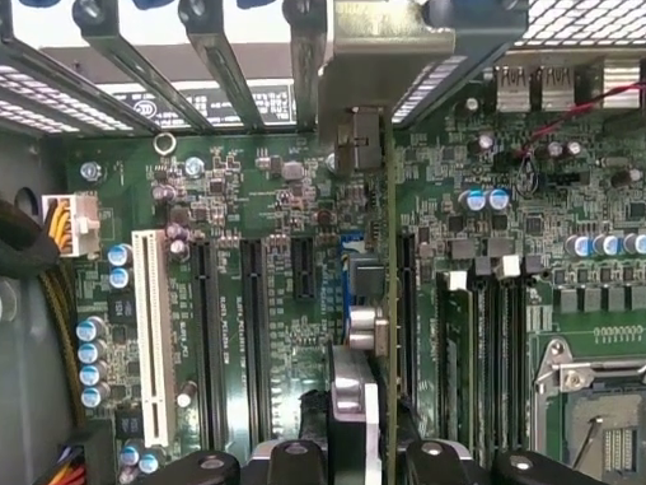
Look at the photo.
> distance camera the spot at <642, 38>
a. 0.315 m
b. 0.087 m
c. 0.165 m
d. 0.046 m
c.
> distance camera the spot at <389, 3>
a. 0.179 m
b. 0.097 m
b.
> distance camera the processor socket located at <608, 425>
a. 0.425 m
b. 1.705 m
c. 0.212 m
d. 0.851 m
c.
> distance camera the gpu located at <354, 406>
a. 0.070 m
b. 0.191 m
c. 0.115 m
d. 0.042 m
c.
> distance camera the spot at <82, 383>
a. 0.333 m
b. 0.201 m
b.
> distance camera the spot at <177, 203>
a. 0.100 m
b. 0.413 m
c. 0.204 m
c.
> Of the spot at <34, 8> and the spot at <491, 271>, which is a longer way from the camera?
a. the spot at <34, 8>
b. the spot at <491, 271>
b.
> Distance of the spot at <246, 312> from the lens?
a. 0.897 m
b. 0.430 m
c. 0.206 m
c.
